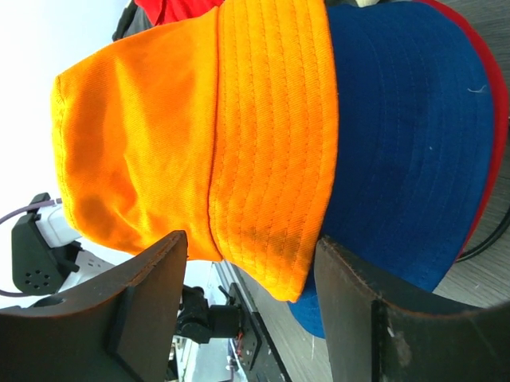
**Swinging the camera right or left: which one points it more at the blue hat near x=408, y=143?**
right

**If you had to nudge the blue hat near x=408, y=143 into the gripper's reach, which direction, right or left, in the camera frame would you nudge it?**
left

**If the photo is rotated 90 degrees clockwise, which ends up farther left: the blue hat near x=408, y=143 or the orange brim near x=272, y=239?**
the orange brim

